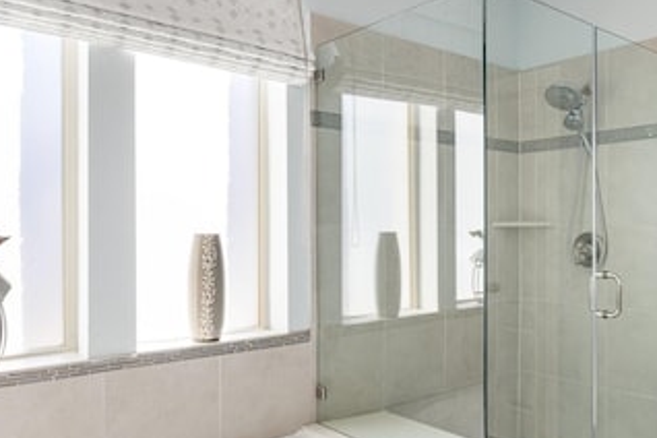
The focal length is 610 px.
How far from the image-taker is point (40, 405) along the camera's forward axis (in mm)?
1759

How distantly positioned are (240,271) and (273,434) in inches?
24.4

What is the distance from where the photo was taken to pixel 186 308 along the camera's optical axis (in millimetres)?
2194

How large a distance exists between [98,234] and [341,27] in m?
1.21

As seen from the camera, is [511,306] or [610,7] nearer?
[511,306]

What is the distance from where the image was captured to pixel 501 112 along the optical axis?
201 centimetres

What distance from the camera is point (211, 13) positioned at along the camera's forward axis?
205 centimetres

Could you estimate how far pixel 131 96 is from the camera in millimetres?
1975

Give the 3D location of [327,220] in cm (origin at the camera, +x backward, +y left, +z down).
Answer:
(-237, 0, 1)

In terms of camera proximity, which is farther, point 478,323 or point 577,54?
point 577,54

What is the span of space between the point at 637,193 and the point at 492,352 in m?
1.09

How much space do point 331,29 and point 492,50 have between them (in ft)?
2.40

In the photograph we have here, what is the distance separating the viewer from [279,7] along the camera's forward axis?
223cm

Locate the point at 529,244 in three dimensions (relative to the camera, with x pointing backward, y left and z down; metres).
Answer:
(-2.13, -0.72, 0.09)

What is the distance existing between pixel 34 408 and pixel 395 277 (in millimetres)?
1187

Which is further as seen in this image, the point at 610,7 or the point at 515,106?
the point at 610,7

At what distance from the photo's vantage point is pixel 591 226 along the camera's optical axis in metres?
2.39

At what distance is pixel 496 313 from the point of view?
196cm

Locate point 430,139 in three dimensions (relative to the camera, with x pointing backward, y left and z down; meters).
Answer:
(-2.07, -0.35, -0.27)

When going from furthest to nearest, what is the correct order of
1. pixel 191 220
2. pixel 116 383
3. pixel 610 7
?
pixel 610 7, pixel 191 220, pixel 116 383

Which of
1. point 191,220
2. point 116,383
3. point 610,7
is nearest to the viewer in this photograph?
point 116,383

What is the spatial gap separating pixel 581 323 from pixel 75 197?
1.93 meters

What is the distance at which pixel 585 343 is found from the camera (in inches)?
94.4
